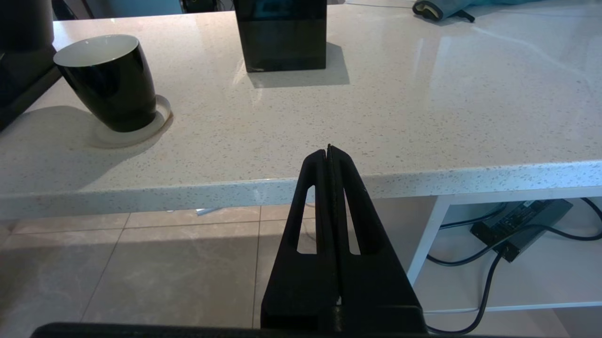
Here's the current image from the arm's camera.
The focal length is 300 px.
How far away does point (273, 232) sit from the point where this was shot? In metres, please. It's about 1.227 m away.
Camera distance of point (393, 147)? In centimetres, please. 31.5 cm.
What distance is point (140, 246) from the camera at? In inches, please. The depth is 47.8 in.
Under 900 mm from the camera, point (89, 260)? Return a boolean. false
